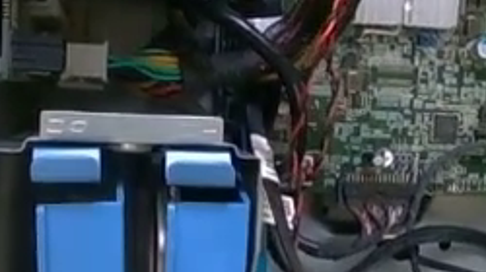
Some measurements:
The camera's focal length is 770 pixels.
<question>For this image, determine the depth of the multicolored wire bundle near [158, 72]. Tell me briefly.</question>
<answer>25.6 cm, roughly.</answer>
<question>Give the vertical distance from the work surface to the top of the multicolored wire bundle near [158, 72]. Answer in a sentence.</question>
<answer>It reaches 8.7 cm.</answer>
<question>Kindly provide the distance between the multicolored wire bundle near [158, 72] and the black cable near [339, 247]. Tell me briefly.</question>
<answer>Just about 12.3 cm.</answer>
